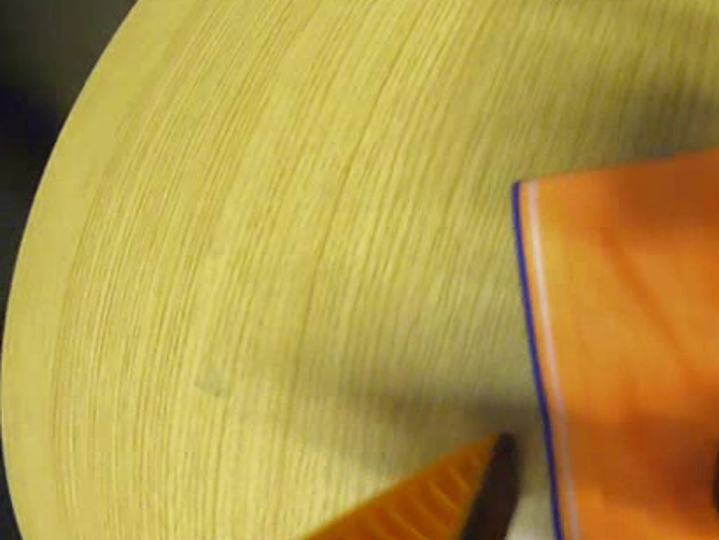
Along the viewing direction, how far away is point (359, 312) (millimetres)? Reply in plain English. The camera's distance to point (359, 312) comes out to 175 millimetres.
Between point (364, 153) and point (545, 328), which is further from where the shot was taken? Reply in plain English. Of the two, point (545, 328) and point (364, 153), the farther is point (364, 153).
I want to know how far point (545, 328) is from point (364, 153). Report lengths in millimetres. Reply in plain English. The vector from point (545, 328) to point (364, 153) has a length of 88 millimetres.
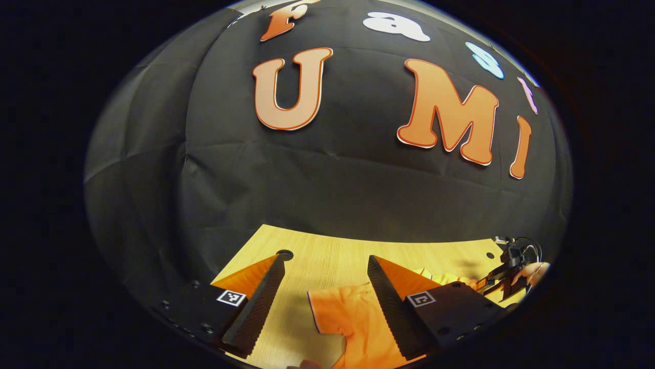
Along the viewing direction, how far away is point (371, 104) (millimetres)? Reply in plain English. The camera's distance to point (371, 104) comes out to 366 millimetres.
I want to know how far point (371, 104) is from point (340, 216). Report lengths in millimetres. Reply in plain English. The vector from point (371, 104) to point (340, 216) has a length of 406 millimetres.
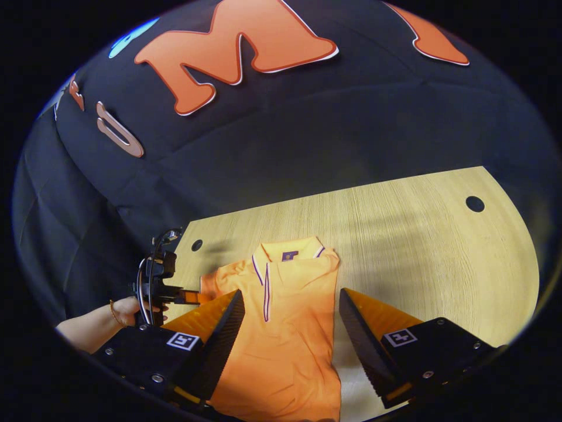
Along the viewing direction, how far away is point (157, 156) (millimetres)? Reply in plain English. The camera's distance to point (157, 156) comes out to 462 millimetres.
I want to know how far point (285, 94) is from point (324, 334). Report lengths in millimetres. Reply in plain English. The vector from point (285, 94) to point (324, 334) has a length of 482 millimetres.
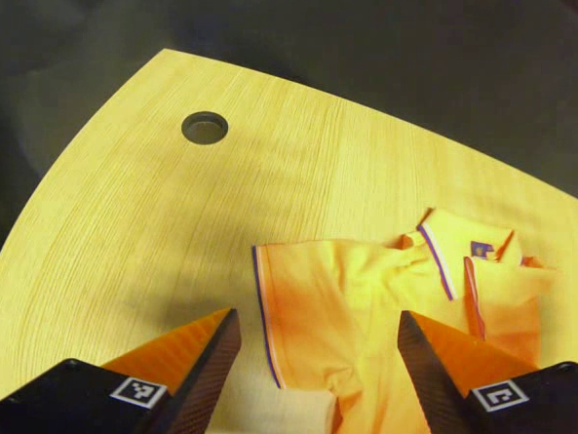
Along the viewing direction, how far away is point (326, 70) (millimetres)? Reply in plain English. The camera's distance to point (326, 70) comes out to 393 millimetres.
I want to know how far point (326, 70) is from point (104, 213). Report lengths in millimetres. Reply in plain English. The vector from point (326, 70) to point (104, 213) has a length of 352 millimetres.
